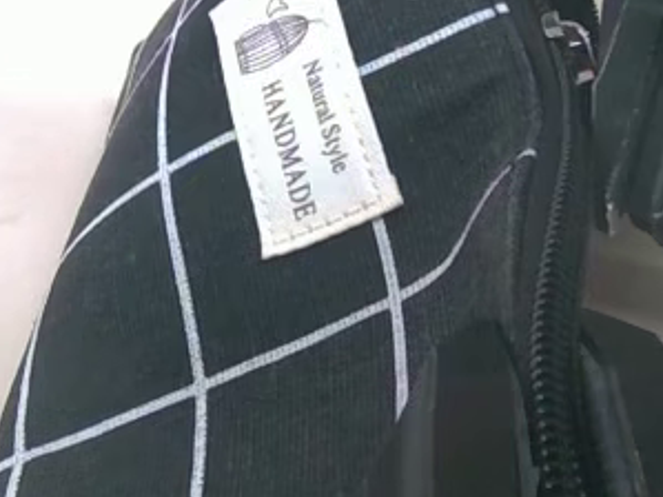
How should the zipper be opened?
Pull the slider gently along the teeth

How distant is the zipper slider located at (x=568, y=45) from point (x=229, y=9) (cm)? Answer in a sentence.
My estimate is 7.8 cm.

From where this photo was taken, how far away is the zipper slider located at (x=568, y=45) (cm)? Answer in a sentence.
Its depth is about 12.0 cm.

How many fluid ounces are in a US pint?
There are 16 US fluid ounces in a US pint.

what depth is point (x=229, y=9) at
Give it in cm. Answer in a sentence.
It's about 17.5 cm away.

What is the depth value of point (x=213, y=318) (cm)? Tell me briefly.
Maybe 14.5 cm.

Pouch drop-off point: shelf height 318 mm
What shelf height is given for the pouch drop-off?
The shelf height given is 318 mm.

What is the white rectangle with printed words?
A sewn-on fabric label

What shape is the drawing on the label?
It is shaped like a domed birdcage.

